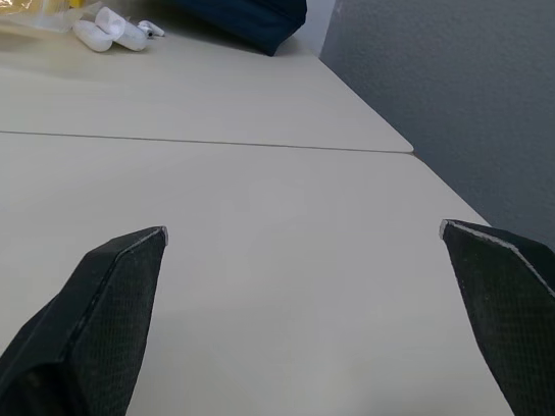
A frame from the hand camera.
**Question:** From where this photo was taken, how far away is the spot at pixel [110, 358]?
**Answer:** 6.9 centimeters

**Question:** Is the spot at pixel [439, 100] further away from the camera than the spot at pixel [339, 244]? Answer yes or no.
**Answer:** yes

**Question:** From this vantage point, how far off is the spot at pixel [57, 52]?
**Answer:** 31.4 centimeters

**Question:** Estimate the distance between the camera and the spot at pixel [536, 336].
**Answer:** 6.9 centimeters

**Question:** Which sits in front relative to the camera, the spot at pixel [77, 289] or the spot at pixel [486, 1]?
**Answer:** the spot at pixel [77, 289]

**Question:** Checking: how far is the spot at pixel [536, 336] from the spot at pixel [486, 1]?
**Answer:** 45.5 centimeters

